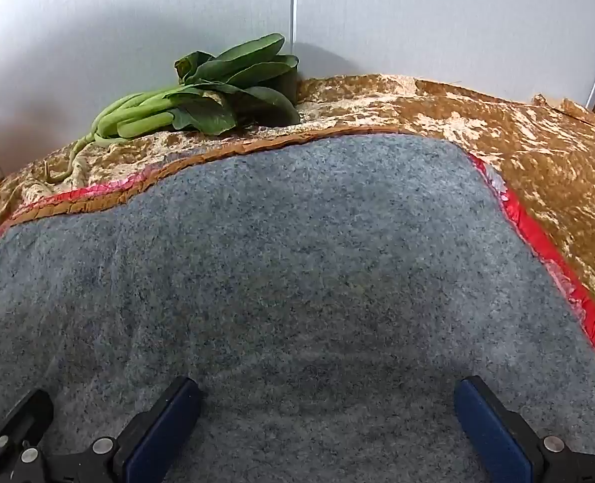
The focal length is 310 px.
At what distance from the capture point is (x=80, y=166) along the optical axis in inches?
8.11

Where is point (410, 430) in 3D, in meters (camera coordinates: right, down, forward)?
(0.036, 0.061, 0.081)

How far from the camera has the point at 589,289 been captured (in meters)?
0.105

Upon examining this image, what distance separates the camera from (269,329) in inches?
4.29

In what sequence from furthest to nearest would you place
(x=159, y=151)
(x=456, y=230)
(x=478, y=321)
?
(x=159, y=151), (x=456, y=230), (x=478, y=321)

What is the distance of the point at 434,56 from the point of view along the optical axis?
0.796ft

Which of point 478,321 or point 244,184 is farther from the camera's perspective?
point 244,184

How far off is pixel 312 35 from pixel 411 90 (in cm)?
10.4

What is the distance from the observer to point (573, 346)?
8.4cm

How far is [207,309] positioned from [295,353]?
38 mm

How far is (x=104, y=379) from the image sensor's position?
101 mm

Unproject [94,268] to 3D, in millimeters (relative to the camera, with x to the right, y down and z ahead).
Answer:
(-102, 9, 129)

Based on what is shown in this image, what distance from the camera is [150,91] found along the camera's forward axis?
24.8 centimetres

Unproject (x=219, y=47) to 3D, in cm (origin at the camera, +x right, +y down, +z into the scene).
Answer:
(-7.3, -17.6, 23.0)

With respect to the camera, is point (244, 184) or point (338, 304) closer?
point (338, 304)

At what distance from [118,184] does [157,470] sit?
0.173m

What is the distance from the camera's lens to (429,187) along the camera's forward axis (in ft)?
0.466

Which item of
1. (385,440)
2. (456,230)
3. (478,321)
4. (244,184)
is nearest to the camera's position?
(385,440)

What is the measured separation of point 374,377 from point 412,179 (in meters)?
0.099

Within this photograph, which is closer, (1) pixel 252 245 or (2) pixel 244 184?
(1) pixel 252 245

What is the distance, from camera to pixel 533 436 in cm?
5.1

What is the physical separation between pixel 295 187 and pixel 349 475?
12.7cm

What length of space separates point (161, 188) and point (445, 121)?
0.209 metres
